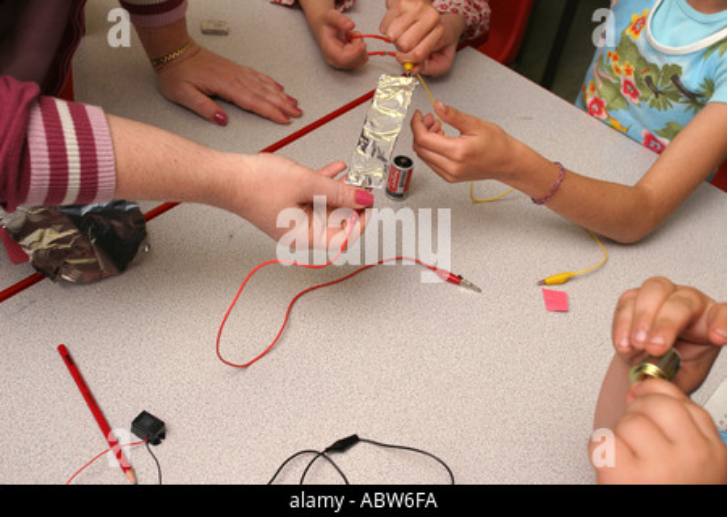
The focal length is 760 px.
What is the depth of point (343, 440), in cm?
67.0
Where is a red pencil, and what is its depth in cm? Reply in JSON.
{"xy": [97, 412], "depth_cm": 66.8}
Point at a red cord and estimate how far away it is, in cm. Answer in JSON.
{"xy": [314, 288], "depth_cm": 77.4}
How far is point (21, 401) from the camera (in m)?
0.672
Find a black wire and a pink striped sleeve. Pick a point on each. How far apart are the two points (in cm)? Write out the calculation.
Black wire: pixel (340, 470), depth: about 66.0 cm
Pink striped sleeve: pixel (68, 154), depth: about 62.7 cm
Difference across the image: about 35.0 cm
Depth difference = 66.0 - 62.7 = 3.3 cm
Distance = sqrt(difference across the image^2 + depth difference^2) = sqrt(35.0^2 + 3.3^2) = 35.2 cm
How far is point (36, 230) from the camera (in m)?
0.716
